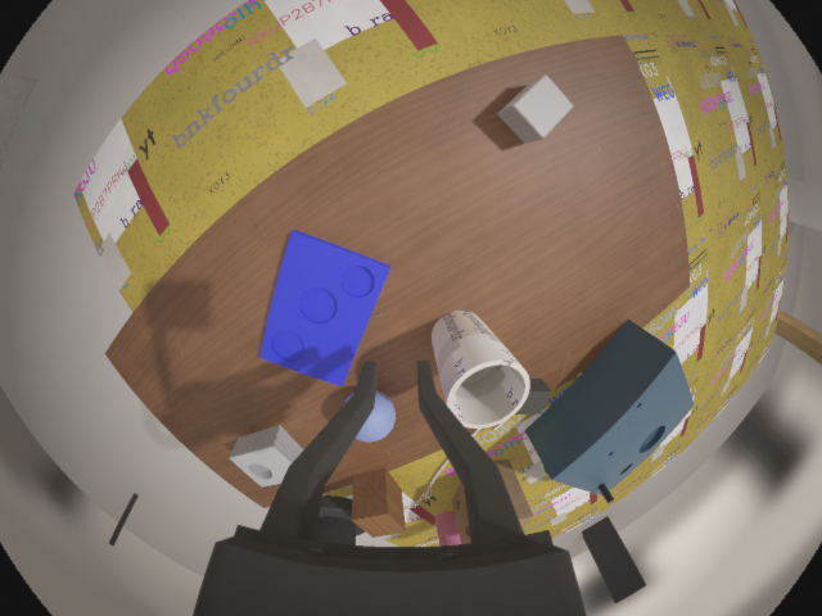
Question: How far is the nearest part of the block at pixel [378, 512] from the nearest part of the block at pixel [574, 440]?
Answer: 152 mm

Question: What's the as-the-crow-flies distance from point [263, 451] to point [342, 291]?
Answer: 165 mm

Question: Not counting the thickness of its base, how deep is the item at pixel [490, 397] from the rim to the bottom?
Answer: 73 mm

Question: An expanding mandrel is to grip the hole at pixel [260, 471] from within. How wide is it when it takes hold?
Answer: 25 mm

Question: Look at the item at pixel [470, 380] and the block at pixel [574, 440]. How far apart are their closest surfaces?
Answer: 117 mm

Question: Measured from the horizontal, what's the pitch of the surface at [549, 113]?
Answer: 0°

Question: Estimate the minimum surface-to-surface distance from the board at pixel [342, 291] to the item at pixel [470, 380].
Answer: 48 mm

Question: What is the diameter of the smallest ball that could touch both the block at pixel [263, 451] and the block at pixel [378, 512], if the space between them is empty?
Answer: 53 mm

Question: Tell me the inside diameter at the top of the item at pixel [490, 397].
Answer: 43 mm

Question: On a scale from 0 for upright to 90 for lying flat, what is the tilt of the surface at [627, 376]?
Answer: 0°

